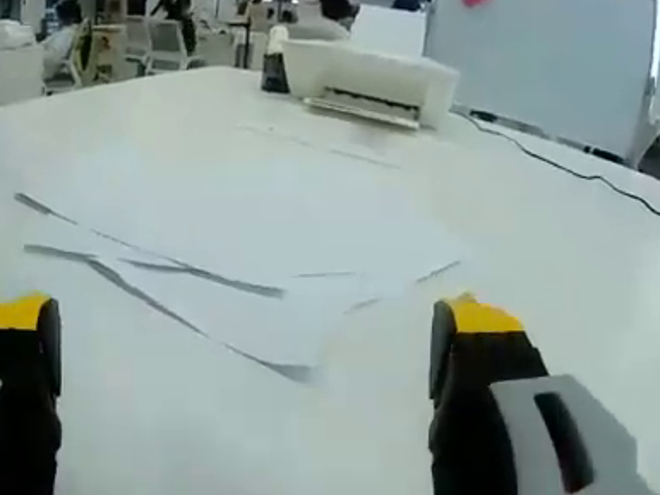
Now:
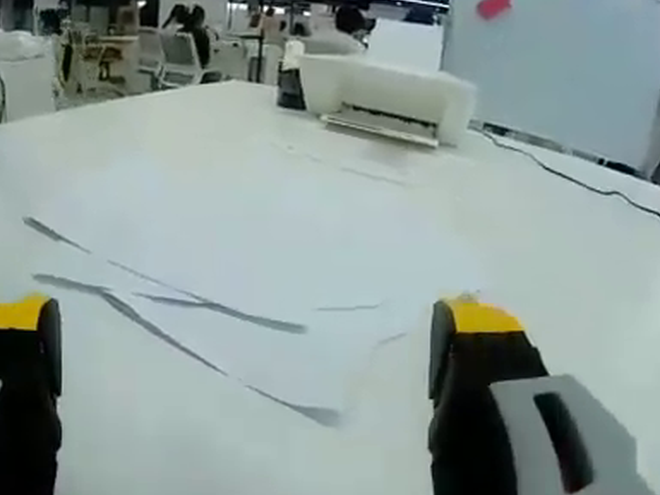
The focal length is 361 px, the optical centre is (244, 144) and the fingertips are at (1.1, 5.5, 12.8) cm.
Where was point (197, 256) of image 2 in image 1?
[180, 226]
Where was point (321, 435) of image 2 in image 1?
[298, 397]
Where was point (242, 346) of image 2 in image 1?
[221, 309]
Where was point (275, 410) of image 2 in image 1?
[252, 370]
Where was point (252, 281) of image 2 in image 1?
[233, 249]
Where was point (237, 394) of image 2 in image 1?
[217, 357]
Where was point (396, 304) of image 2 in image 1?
[373, 273]
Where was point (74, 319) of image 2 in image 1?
[62, 286]
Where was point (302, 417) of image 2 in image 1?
[276, 375]
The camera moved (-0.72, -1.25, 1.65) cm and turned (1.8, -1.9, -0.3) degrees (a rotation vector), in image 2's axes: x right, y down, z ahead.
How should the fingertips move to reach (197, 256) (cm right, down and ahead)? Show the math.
Match in image 1: (180, 226)
Lens distortion: too large to triangulate
Estimated depth: about 30.7 cm
Right of the camera: about -4.2 cm
Down from the camera: about 10.0 cm
Offset = (right, down, depth) - fingertips = (-4.2, 10.0, 30.7) - (1.1, 5.5, 12.8) = (-5.3, 4.5, 17.9) cm
If I closed now, would that point be between the fingertips? no
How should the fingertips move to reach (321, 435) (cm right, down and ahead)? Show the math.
Match in image 1: (298, 397)
Lens distortion: too large to triangulate
Estimated depth: about 14.6 cm
Right of the camera: about 4.2 cm
Down from the camera: about 16.0 cm
Offset = (right, down, depth) - fingertips = (4.2, 16.0, 14.6) - (1.1, 5.5, 12.8) = (3.1, 10.5, 1.8) cm
If I closed now, would that point be between the fingertips? no
